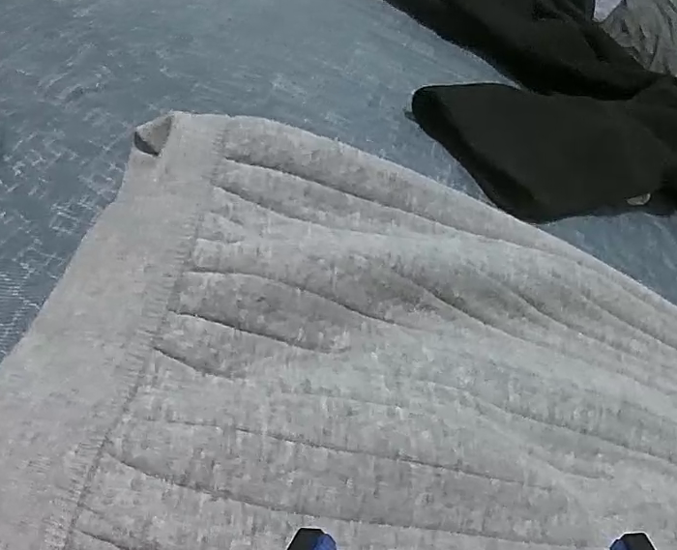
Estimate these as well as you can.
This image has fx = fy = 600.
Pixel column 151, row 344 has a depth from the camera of 169 mm.
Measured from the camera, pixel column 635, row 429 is 244 mm away.
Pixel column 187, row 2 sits 378 mm from the camera.
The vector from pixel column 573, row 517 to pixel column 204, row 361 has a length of 137 mm.
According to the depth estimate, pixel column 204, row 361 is 175 mm from the camera.
